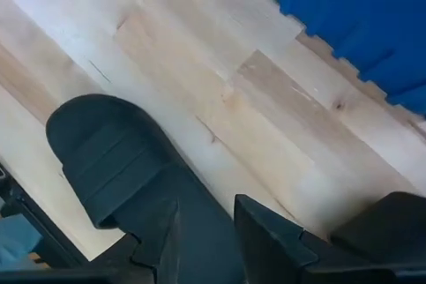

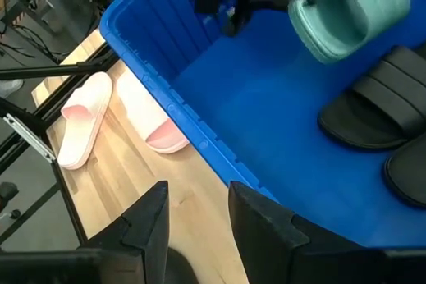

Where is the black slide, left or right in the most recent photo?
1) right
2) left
1) right

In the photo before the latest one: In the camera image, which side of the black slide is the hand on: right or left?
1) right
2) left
1) right

